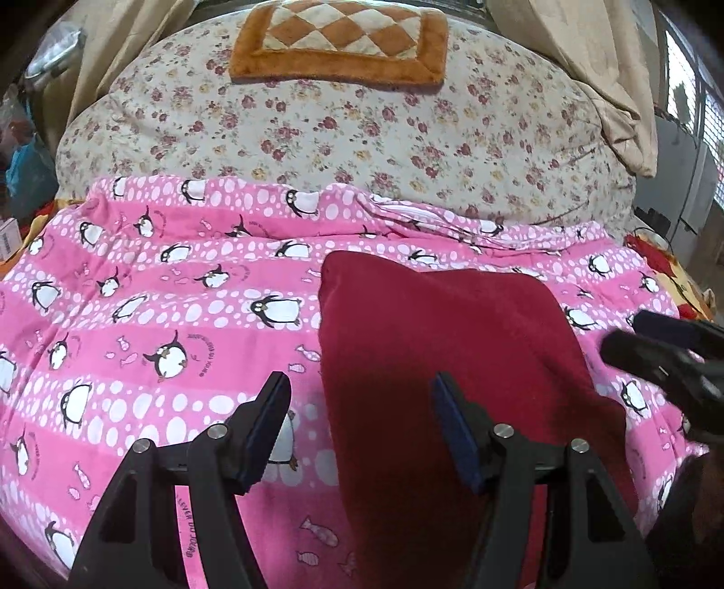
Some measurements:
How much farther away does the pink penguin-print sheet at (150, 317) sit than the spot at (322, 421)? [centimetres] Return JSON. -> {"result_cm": 5.4}
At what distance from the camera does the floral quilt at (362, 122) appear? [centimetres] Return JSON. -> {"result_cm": 41.2}
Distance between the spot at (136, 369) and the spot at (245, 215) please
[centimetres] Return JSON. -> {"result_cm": 28.3}
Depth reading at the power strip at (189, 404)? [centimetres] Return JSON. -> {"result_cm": null}
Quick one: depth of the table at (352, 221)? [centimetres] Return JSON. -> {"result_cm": null}
